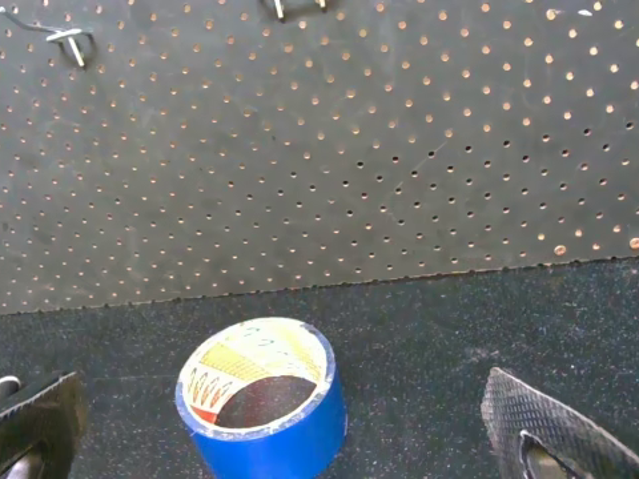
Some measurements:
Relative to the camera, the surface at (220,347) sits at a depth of 267 mm.
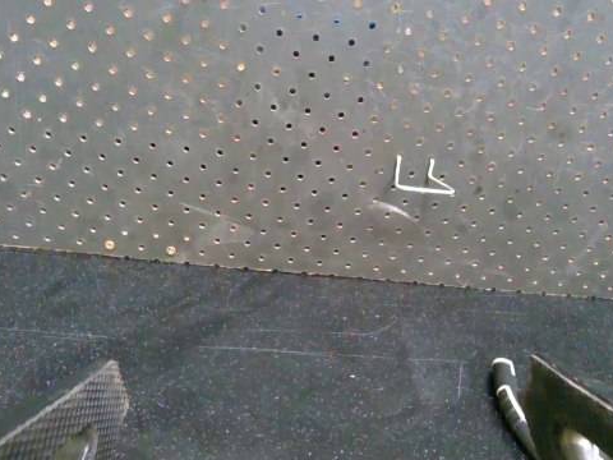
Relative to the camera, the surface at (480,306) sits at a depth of 369 mm.
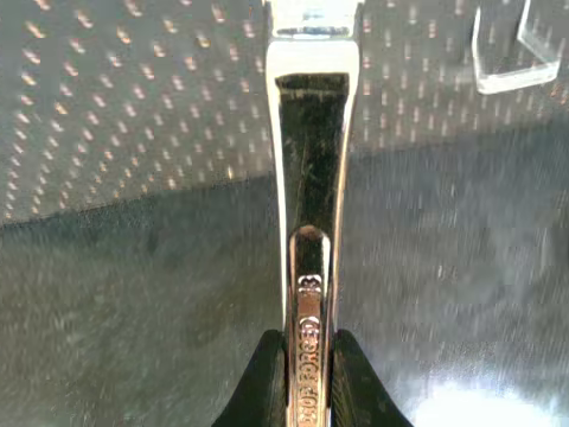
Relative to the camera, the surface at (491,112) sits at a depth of 288 mm.
